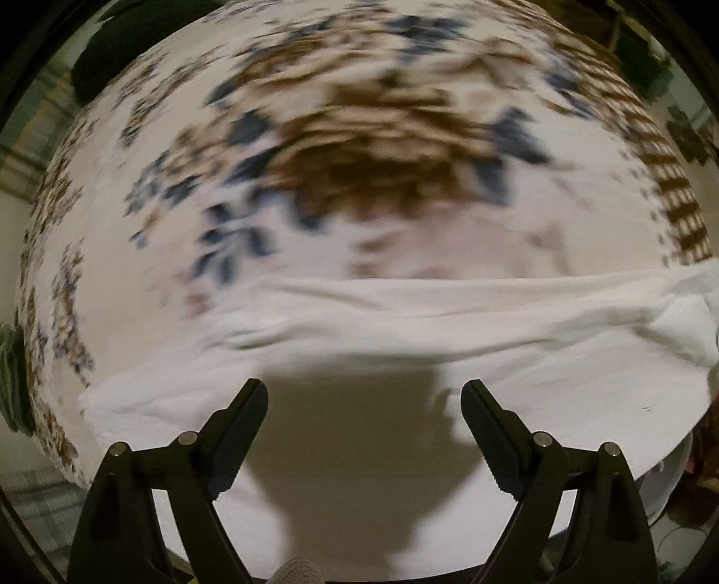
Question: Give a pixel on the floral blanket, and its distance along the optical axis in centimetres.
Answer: (359,148), 17.5 centimeters

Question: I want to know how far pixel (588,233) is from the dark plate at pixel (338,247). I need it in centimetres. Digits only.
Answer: Dark plate not found

